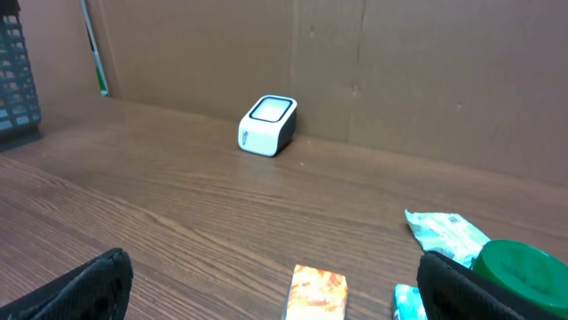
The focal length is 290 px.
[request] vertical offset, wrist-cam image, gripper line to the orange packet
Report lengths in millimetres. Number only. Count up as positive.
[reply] -150
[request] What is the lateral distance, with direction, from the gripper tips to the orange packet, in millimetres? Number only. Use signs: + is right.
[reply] +34
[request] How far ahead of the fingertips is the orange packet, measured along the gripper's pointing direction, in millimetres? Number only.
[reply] 123
